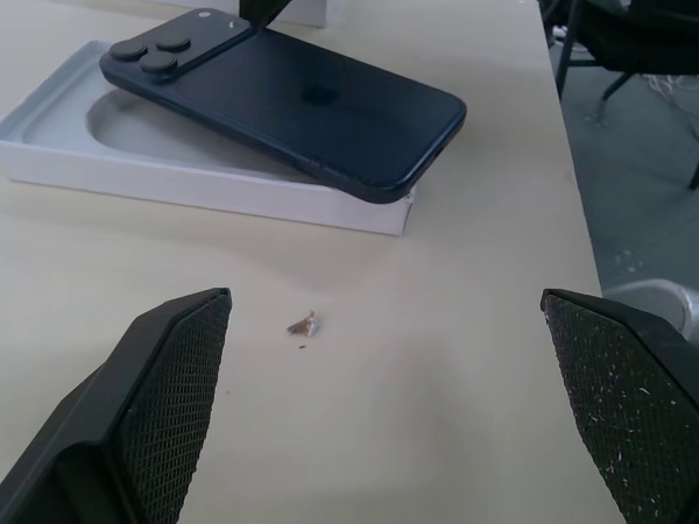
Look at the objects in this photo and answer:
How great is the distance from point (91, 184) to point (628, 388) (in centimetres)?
20.2

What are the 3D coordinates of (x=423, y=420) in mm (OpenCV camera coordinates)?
(22, 47, 136)

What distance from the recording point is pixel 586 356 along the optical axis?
0.280 ft

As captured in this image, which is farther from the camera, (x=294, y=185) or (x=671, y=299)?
(x=671, y=299)

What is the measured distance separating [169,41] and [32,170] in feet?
0.271

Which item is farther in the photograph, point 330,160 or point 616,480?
point 330,160

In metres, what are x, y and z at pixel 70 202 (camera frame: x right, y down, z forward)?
(-0.119, -0.026, 0.194)

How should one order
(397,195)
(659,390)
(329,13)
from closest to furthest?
(659,390), (397,195), (329,13)

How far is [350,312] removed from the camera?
0.166 meters

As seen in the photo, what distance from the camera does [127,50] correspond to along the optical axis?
20.3cm

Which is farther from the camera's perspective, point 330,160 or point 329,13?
point 329,13

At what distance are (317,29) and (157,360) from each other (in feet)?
1.009

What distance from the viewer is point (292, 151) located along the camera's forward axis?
0.548 feet

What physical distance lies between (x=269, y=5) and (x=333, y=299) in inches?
6.45

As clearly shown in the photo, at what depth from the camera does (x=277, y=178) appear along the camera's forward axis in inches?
6.97

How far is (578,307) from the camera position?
89mm

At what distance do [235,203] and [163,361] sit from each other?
12.8 centimetres

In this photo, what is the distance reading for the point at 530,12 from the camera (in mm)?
357

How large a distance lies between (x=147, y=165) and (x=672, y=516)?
184 mm

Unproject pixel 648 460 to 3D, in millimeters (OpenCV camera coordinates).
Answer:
(44, 29, 67)

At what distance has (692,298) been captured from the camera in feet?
1.014

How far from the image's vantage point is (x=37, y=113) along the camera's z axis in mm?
201

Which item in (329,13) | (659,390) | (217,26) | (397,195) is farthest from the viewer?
(329,13)
